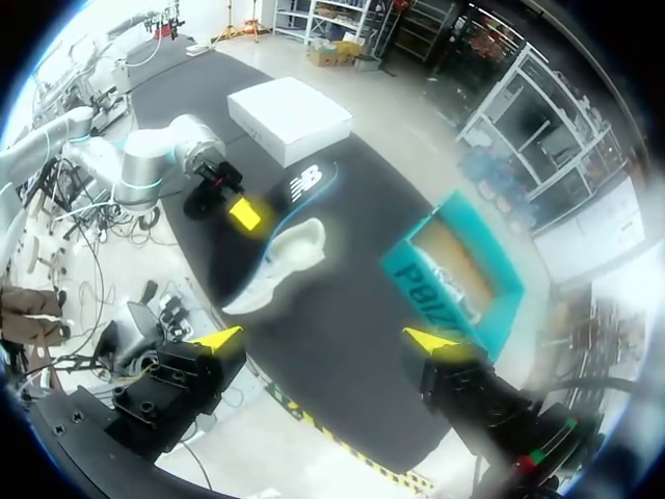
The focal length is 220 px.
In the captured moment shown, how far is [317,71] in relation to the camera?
90.36 inches

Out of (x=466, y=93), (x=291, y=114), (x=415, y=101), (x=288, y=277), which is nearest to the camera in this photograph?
(x=288, y=277)

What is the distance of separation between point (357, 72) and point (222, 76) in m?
2.644

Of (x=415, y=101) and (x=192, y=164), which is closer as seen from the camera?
(x=192, y=164)

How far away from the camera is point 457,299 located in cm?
44.8

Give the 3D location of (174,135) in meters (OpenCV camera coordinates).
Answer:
(-0.312, -0.239, 0.324)

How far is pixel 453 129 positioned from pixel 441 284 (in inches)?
118.79

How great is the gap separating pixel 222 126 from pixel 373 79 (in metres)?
2.940

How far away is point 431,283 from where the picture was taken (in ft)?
1.435

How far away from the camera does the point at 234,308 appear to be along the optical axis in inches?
16.92

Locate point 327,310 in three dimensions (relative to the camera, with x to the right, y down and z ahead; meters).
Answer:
(0.005, 0.140, 0.515)

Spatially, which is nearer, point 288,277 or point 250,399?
point 288,277

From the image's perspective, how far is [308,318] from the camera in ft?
1.642

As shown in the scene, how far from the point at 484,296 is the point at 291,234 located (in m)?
0.659

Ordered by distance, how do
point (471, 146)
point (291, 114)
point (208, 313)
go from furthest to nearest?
point (471, 146), point (208, 313), point (291, 114)

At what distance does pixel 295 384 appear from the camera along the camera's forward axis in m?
0.442

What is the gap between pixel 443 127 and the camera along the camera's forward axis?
2275 millimetres

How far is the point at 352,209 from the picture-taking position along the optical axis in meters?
0.621

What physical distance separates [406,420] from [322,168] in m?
0.638

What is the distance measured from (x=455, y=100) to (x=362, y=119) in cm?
253.9

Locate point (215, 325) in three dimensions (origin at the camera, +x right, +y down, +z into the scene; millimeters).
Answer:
(-599, 402, 1040)

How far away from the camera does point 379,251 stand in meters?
0.590

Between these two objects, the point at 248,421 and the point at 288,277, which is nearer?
the point at 288,277
